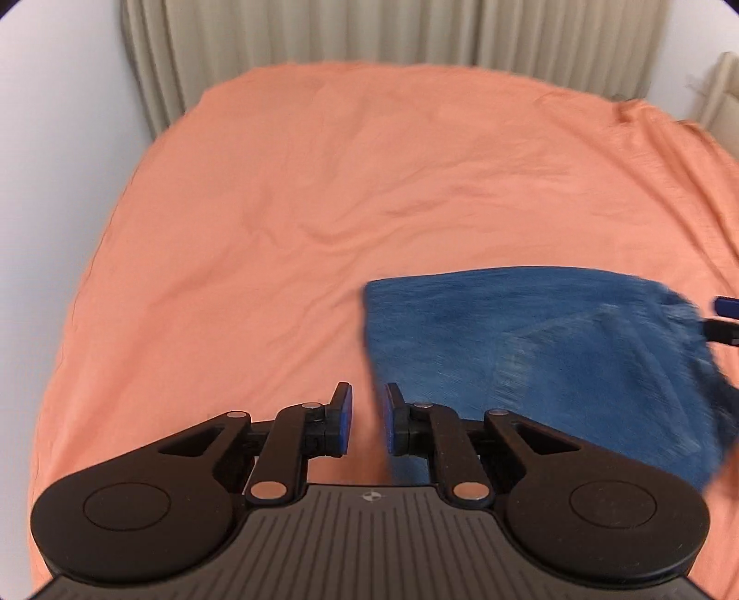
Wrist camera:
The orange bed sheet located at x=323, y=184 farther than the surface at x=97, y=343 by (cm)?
14.1

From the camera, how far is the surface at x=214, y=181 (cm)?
32.2

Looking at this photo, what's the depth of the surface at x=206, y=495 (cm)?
5.6

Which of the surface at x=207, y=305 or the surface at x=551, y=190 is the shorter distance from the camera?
surface at x=207, y=305

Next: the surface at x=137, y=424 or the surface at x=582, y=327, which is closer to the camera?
surface at x=137, y=424

